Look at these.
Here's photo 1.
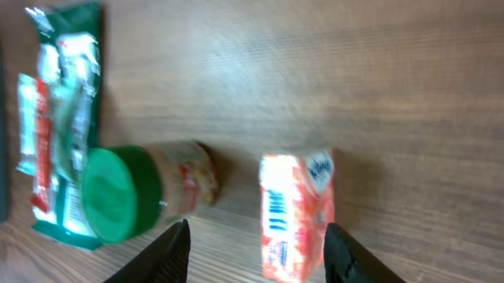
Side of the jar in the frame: left.
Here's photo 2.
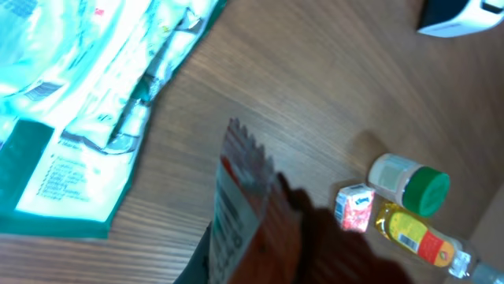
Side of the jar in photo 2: right.
